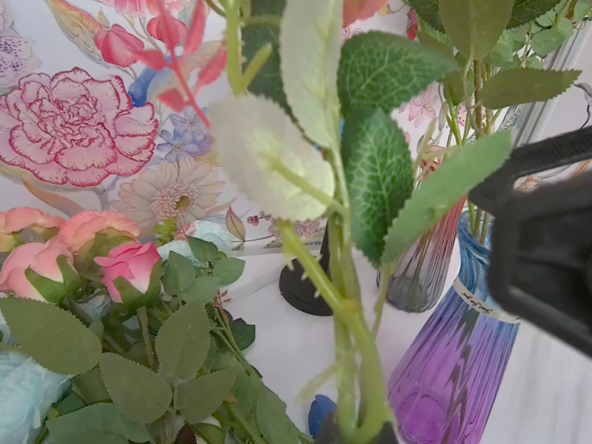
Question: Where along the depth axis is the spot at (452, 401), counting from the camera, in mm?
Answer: 312 mm

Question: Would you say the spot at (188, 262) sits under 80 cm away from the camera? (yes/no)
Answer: Yes

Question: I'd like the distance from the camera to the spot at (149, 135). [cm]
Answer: 49.1 cm

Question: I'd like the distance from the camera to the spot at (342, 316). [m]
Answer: 0.076 m

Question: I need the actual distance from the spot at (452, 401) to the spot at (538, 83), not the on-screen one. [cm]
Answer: 25.9 cm

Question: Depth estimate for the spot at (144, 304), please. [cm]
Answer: 34.2 cm

